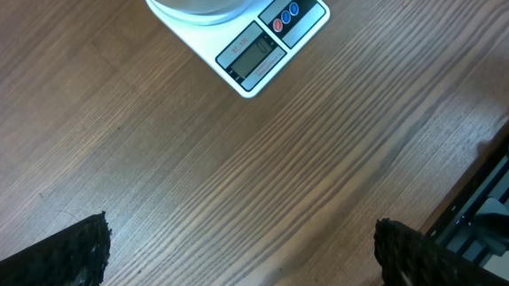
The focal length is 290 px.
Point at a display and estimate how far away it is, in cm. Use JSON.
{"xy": [259, 50], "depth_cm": 33.3}
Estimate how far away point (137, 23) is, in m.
0.352
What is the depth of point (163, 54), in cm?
34.9
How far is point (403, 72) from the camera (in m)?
0.357
